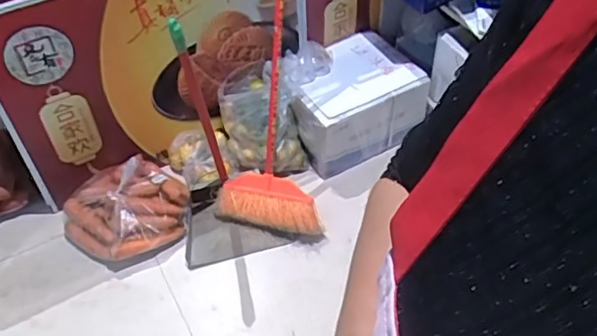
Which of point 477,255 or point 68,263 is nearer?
point 477,255

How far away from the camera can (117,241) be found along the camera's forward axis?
5.534 ft

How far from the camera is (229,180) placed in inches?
69.58

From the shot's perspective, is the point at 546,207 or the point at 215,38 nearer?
the point at 546,207

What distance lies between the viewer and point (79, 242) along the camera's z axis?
68.44 inches

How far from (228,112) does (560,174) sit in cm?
172.5

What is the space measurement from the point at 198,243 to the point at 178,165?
13.12 inches

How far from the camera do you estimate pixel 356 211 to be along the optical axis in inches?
69.54

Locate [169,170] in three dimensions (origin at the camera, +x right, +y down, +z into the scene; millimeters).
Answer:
(-436, 9, 1934)

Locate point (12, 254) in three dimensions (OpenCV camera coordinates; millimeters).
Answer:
(-861, 261, 1722)

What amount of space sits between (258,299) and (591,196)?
146.3cm

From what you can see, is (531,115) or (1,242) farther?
(1,242)

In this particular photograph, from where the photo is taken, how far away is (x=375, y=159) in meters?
1.898

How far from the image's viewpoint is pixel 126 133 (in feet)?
5.954

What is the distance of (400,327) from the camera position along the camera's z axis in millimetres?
240

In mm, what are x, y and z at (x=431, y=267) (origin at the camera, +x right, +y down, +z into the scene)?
(56, 42, 240)

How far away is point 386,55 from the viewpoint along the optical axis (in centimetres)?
180.4

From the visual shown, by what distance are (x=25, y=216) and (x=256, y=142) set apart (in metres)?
0.763

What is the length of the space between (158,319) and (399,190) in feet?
4.259

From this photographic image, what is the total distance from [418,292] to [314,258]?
1441 mm

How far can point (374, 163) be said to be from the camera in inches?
75.06

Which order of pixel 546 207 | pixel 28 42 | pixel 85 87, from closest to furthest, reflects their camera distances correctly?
1. pixel 546 207
2. pixel 28 42
3. pixel 85 87

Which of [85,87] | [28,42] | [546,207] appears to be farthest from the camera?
[85,87]
